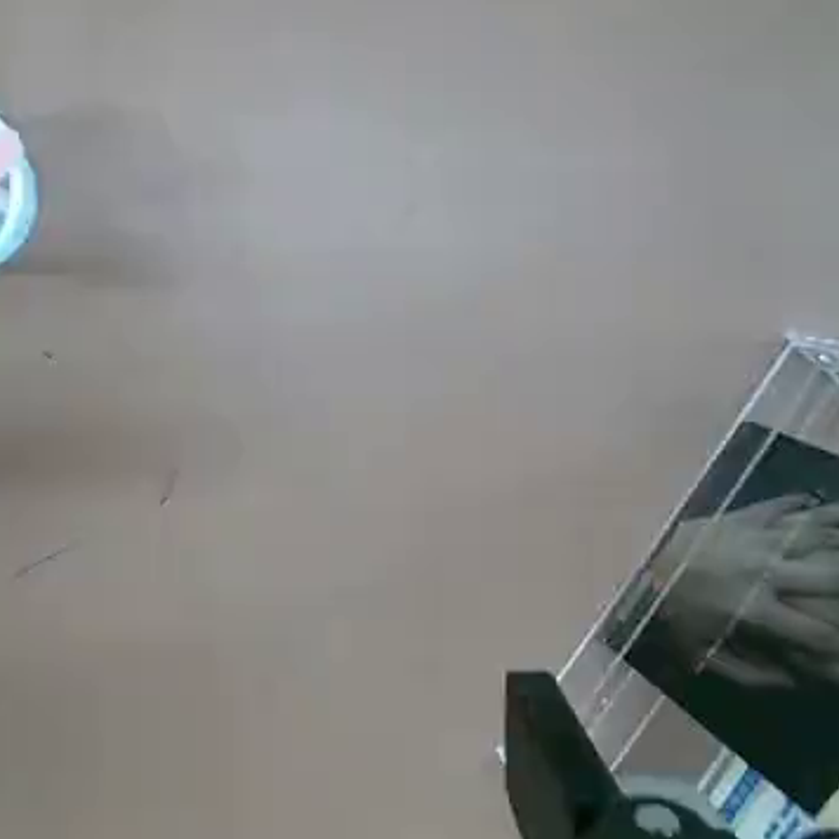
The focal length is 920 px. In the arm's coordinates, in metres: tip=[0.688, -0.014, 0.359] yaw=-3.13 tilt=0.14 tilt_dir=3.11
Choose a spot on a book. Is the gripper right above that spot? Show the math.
Book: at (814, 597)
Spot straight below the gripper: (191, 382)
Offset right in the image ≈ 0.313 m
Offset up in the image ≈ -0.107 m
Image right, in the arm's axes = (cos(yaw), sin(yaw)) = (cos(-3.13), sin(-3.13)) = (-1.000, -0.012)
Image up, in the arm's axes = (-sin(yaw), cos(yaw)) = (0.012, -1.000)
Move = offset right × image right + offset up × image up = 0.313 × (-1.000, -0.012) + (-0.107) × (0.012, -1.000) = (-0.314, 0.103) m
Goal = tip + move = (0.688, -0.014) + (-0.314, 0.103) = (0.374, 0.089) m
Length of the move = √((-0.314)² + 0.103²) = 0.330 m
Lined up (within 0.02 m)? 0.330 ≥ 0.02, so no
